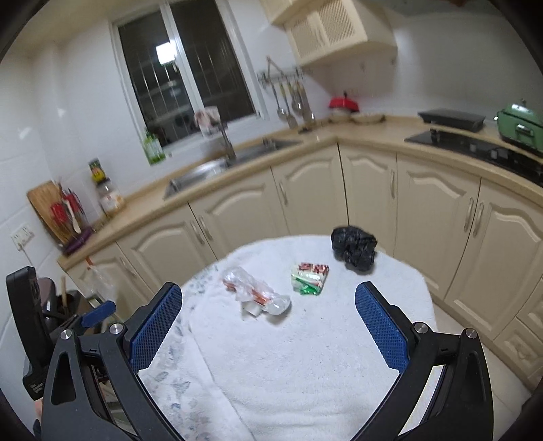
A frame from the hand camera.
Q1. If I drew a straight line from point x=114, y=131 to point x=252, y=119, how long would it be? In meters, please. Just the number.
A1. 1.045

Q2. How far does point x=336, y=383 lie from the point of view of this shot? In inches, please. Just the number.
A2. 8.5

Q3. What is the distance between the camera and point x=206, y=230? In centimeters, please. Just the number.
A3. 100.7

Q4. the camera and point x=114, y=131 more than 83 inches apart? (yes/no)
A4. No.

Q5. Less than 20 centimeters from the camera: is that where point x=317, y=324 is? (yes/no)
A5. No.

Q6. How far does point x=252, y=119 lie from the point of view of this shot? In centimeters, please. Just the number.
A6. 144.3

